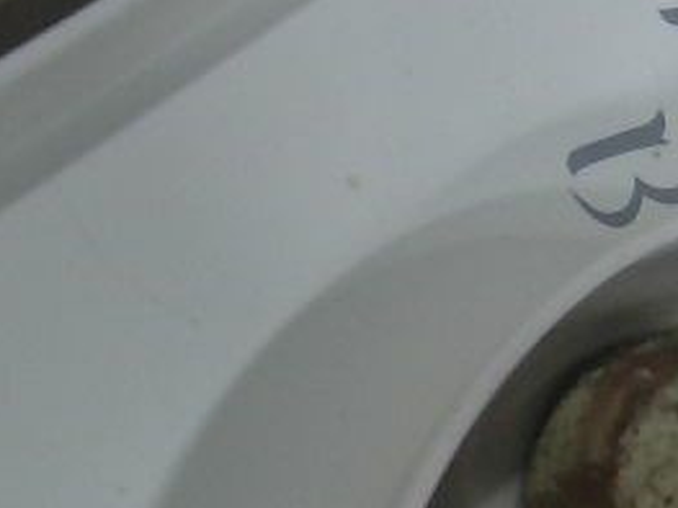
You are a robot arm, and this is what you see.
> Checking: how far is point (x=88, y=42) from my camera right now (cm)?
16.9 cm
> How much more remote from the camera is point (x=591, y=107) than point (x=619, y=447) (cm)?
3.9 cm
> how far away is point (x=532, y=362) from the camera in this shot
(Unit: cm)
19.4 cm
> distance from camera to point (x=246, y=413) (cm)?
17.5 cm
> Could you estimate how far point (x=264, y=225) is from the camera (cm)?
18.0 cm
